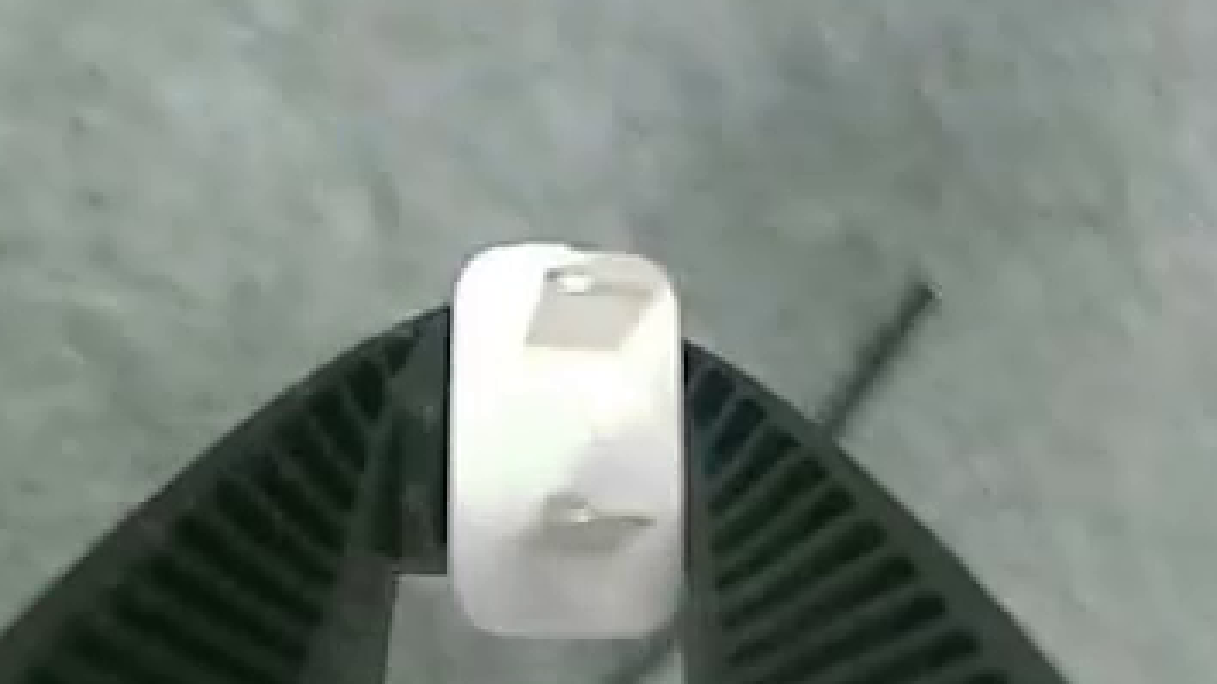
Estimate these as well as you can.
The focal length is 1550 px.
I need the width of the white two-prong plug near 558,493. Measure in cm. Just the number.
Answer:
1.8
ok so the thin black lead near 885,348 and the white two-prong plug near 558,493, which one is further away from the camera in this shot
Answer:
thin black lead
